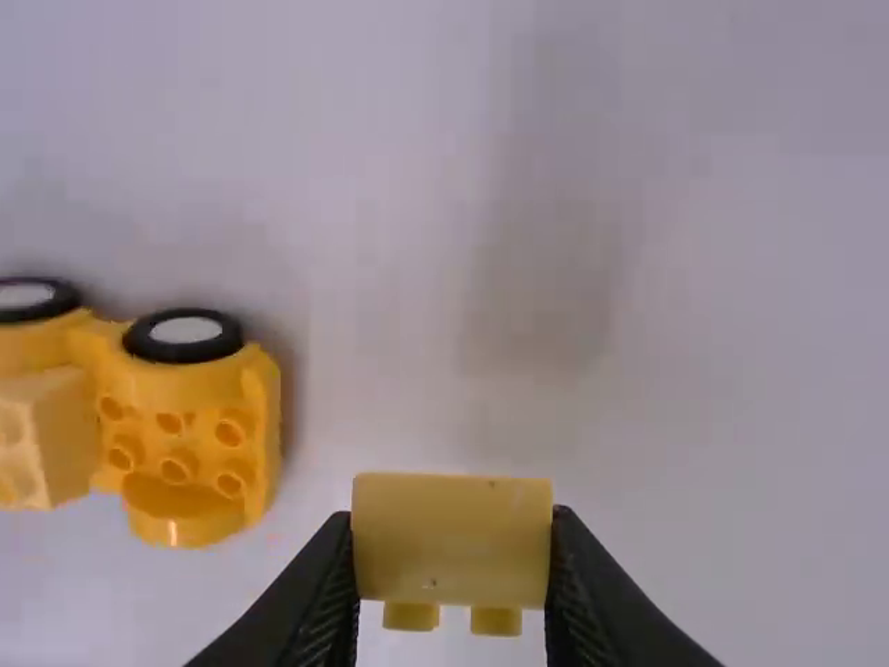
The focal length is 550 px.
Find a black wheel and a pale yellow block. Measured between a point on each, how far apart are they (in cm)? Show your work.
Black wheel: pixel (177, 334), depth ≈ 13.7 cm
Pale yellow block: pixel (47, 417), depth ≈ 13.0 cm
Offset in the image plane ≈ 3.5 cm
Depth offset = 13.7 - 13.0 = 0.7 cm
Total distance = sqrt(offset in the image plane^2 + depth offset^2) = sqrt(3.5^2 + 0.7^2) = 3.6 cm
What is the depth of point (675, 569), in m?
0.164
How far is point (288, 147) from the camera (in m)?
0.129
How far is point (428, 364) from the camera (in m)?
0.147
